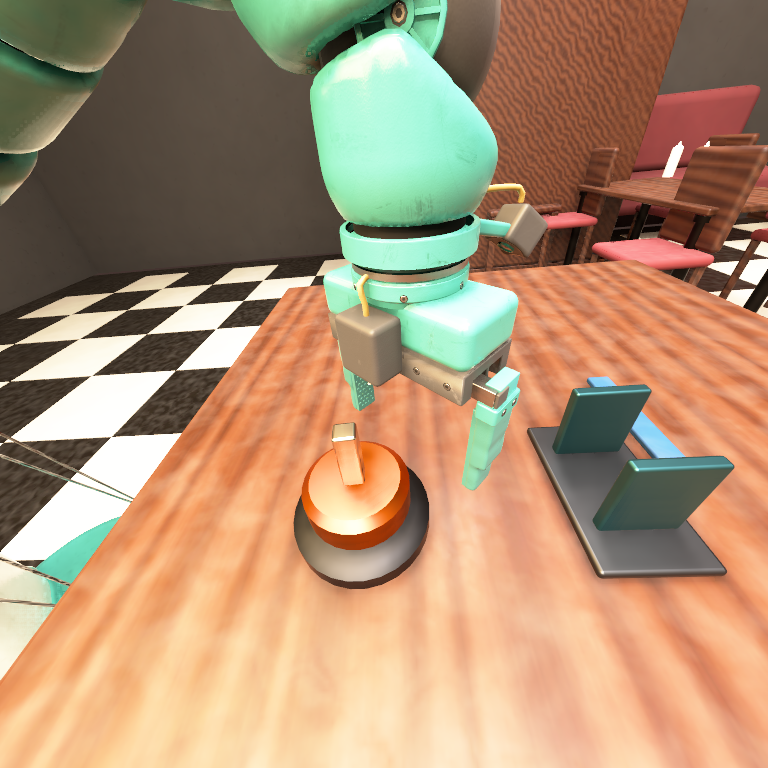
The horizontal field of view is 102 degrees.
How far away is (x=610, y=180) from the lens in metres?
2.297

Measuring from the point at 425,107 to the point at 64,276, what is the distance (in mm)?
6043

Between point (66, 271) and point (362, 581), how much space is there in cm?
602.1

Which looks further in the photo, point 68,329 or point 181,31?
point 181,31

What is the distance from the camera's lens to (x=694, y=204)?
1.614 metres

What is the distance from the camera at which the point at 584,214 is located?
8.428 feet

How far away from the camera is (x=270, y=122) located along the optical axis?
11.617ft

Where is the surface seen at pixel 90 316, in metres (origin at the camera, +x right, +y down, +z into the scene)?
(-2.977, -0.685, 3.134)

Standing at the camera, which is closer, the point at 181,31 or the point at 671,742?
the point at 671,742

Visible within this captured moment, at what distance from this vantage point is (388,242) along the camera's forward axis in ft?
0.428

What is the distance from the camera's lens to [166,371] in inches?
83.66

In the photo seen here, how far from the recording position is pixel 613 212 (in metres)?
2.682

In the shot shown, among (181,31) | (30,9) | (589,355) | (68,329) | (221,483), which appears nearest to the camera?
(30,9)

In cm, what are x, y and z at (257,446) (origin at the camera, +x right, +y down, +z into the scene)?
(-16.9, 8.3, 41.3)

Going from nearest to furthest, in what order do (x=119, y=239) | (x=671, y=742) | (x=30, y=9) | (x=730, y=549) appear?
(x=30, y=9) → (x=671, y=742) → (x=730, y=549) → (x=119, y=239)

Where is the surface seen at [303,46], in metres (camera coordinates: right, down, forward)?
(-0.026, -0.109, 0.100)

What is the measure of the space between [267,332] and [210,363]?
175.3 cm

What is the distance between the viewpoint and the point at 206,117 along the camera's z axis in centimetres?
352.2

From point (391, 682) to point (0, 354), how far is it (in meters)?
4.033

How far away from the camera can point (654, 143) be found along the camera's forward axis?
131.32 inches

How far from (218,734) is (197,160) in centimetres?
510.5

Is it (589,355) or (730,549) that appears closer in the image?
(730,549)

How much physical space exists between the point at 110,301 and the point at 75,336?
3.107ft
